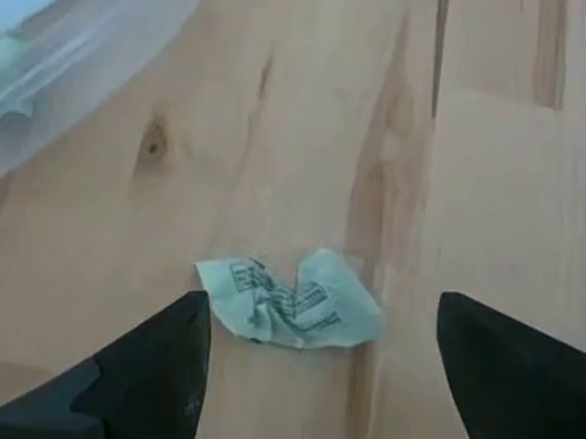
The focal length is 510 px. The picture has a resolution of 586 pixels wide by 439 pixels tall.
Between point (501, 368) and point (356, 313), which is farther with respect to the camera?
point (356, 313)

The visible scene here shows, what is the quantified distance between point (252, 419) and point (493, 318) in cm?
7.9

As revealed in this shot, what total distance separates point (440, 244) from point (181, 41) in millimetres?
104

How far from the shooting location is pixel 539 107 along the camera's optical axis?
0.174 m

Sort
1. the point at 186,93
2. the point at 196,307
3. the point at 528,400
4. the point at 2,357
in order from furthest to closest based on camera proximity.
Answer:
1. the point at 186,93
2. the point at 2,357
3. the point at 196,307
4. the point at 528,400

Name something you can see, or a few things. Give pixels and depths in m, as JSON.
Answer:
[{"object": "crumpled pale-green paper sweetener packet", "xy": [287, 301], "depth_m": 0.148}]

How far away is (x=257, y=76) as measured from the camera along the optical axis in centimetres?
16.5

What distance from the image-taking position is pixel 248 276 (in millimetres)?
148

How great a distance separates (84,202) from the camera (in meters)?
0.149

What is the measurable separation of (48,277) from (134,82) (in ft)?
0.212

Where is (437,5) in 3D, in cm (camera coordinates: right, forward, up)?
(5.0, 17.8, 7.4)

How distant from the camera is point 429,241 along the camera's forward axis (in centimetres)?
15.9

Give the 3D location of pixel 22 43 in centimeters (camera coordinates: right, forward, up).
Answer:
(-8.2, 15.2, 5.3)

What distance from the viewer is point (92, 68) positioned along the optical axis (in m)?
0.157

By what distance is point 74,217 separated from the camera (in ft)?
0.486

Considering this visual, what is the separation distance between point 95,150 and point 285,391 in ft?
0.299

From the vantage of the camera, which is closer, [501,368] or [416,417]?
[501,368]

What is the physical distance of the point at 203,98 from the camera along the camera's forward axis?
16.1cm
